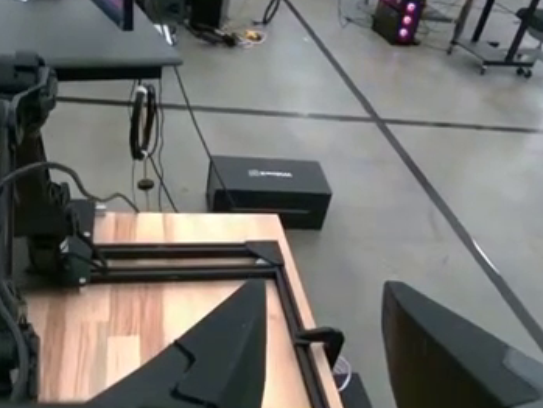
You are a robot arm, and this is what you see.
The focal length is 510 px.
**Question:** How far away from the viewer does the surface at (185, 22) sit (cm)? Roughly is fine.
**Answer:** 436

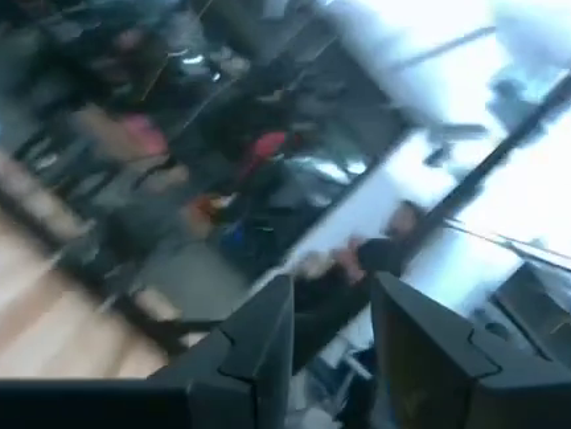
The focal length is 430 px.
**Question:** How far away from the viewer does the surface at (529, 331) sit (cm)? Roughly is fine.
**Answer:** 403

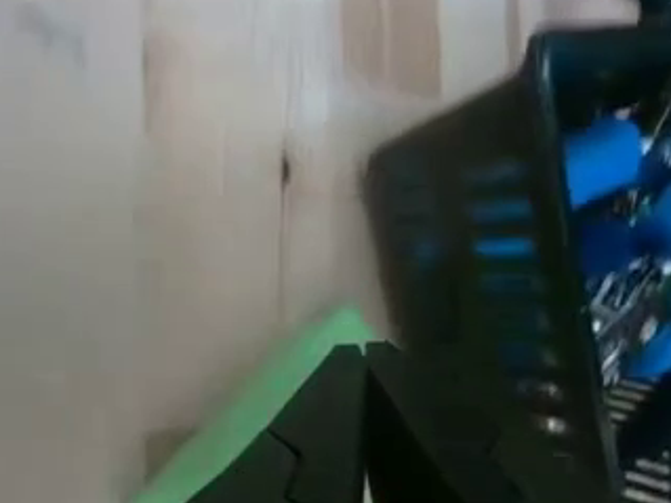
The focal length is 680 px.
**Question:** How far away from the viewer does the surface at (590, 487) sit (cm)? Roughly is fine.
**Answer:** 6

